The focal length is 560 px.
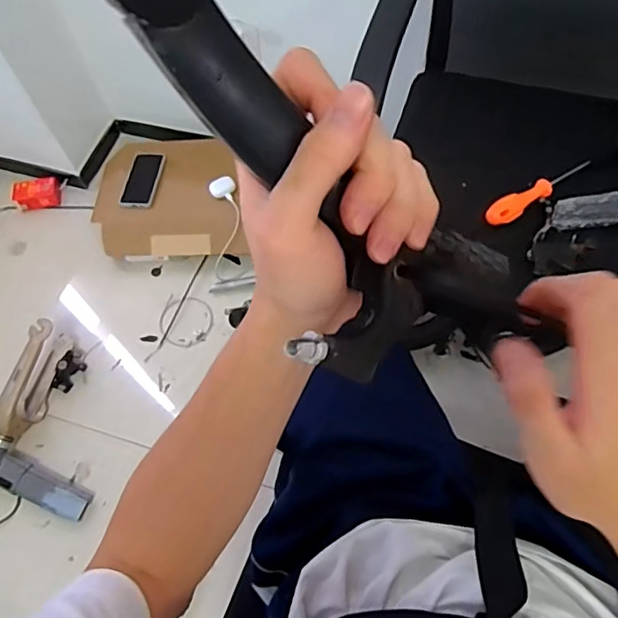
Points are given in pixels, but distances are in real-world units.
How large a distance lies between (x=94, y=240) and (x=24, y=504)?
0.607m

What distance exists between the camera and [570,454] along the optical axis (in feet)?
0.862

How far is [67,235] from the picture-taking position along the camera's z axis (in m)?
1.371

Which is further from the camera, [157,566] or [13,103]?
[13,103]

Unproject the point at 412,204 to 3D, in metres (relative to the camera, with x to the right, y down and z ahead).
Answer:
(0.044, -0.044, 0.239)

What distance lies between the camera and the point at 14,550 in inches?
40.67

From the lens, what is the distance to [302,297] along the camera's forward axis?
24.4cm

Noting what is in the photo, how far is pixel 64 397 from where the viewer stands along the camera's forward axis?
1176 mm

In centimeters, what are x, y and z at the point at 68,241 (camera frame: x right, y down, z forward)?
(-58.9, -16.6, 135.9)

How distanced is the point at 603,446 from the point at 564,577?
0.239 metres

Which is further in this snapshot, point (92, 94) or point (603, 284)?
point (92, 94)

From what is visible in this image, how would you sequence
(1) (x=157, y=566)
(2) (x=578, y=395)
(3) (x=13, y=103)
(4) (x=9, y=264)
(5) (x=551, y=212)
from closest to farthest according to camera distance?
(2) (x=578, y=395), (1) (x=157, y=566), (5) (x=551, y=212), (4) (x=9, y=264), (3) (x=13, y=103)

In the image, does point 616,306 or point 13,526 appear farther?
point 13,526

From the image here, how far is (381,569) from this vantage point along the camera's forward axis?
44.1 cm

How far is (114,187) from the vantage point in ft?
4.341

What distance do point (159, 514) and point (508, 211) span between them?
614mm

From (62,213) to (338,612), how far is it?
1.278 metres

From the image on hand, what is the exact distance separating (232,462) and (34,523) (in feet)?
3.046

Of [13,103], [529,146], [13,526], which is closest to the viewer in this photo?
[529,146]

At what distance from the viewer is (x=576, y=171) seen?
802 millimetres

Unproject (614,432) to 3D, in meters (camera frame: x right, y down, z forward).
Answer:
(0.142, 0.057, 0.261)

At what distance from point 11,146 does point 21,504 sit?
38.91 inches

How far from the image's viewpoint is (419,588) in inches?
16.71
